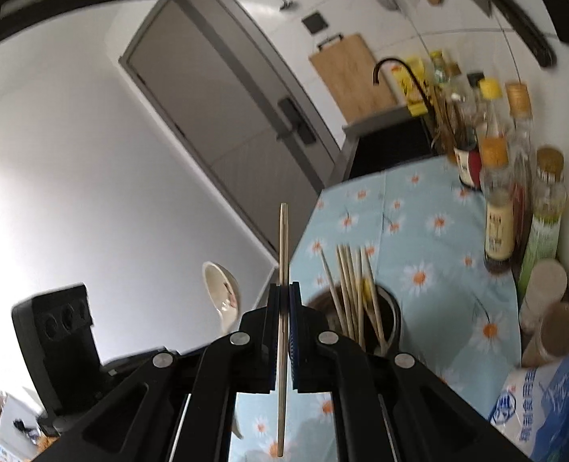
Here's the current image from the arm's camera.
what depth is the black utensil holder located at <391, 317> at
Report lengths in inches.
7.4 in
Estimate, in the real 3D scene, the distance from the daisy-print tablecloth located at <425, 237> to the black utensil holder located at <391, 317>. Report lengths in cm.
28.9 cm
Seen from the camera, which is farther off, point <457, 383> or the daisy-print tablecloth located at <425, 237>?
The daisy-print tablecloth located at <425, 237>
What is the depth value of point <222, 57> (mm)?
1017 mm
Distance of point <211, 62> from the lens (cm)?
105.0 cm
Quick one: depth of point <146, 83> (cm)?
122.9 cm
